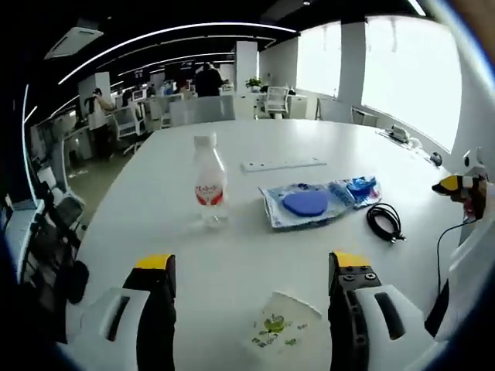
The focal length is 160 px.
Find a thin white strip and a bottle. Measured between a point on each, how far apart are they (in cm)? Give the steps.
Thin white strip: pixel (206, 54), depth ≈ 420.3 cm
Bottle: pixel (212, 174), depth ≈ 23.1 cm
Gap in the image plane ≈ 472.8 cm
Depth gap = 420.3 - 23.1 = 397.2 cm
Distance = √(gap in the image plane² + depth gap²) = √(472.8² + 397.2²) = 617.5 cm
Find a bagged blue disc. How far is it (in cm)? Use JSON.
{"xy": [310, 202], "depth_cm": 34.5}
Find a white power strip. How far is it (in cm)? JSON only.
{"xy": [250, 166], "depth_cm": 48.4}
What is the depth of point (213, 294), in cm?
19.2
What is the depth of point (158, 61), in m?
3.29
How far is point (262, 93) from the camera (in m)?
3.10
